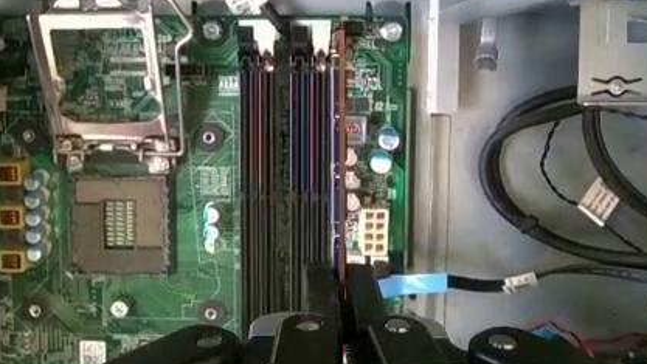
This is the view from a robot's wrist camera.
Prompt: Looking at the open CPU socket, how wide is it?
Response: approx. 4.0 cm

Prompt: i need the depth for the open CPU socket
Response: approx. 25.4 cm

